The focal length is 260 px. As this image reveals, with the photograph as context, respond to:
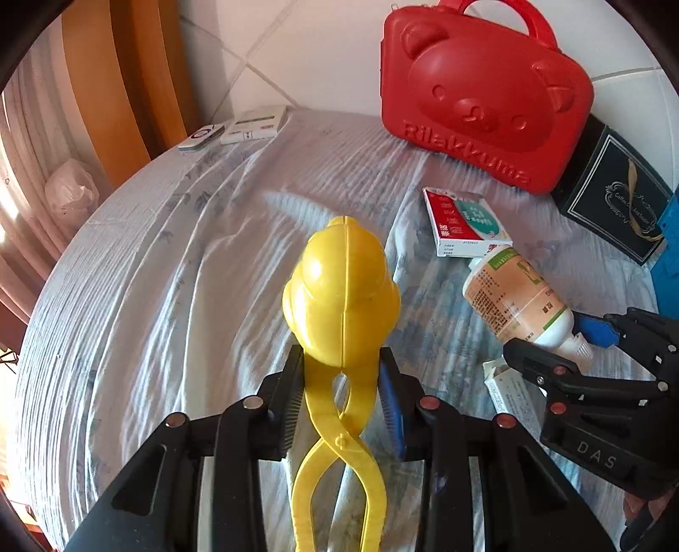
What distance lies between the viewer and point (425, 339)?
18.2 cm

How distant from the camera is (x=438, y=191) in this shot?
0.26 m

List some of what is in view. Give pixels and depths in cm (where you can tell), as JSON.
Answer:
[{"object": "red bear-faced case", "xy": [484, 98], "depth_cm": 20.9}, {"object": "bottle", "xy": [514, 293], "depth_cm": 13.3}, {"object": "dark gift box", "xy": [615, 195]}]

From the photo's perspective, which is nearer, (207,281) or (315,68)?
(207,281)

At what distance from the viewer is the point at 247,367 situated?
0.17 metres

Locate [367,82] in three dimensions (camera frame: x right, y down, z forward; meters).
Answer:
(0.055, -0.386, 0.381)

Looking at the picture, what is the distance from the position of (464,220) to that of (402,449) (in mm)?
204

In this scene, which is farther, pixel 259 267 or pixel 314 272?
pixel 259 267

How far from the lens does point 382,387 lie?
0.10 meters

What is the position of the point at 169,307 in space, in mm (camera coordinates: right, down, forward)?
(-145, 18, 190)

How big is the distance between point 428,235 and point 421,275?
0.158 ft

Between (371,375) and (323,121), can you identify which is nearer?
(371,375)

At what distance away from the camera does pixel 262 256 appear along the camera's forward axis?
0.22m

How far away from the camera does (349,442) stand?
0.11 m

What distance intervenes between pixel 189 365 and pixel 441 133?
0.39 metres

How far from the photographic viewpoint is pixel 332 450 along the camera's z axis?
0.11m

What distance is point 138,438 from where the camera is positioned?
0.425 feet

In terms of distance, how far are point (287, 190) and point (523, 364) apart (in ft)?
0.90
